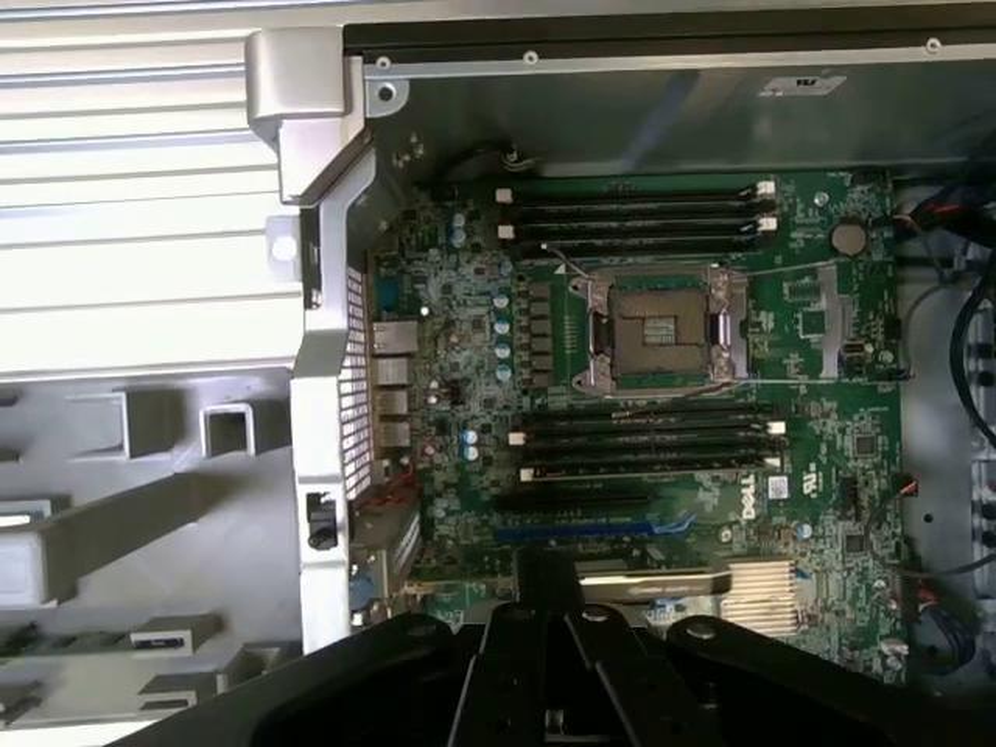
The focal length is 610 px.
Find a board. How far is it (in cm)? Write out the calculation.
Location: (444, 271)
Edge pixels: (411, 427), (898, 427)
Apparent size = 898 - 411 = 487 px
Actual size ≈ 28.9 cm
Distance = focal length · actual size / apparent size = 610 · 28.9 / 487 = 36.2 cm
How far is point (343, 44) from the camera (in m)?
0.206
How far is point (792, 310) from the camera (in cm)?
36.1
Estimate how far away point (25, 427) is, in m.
0.368
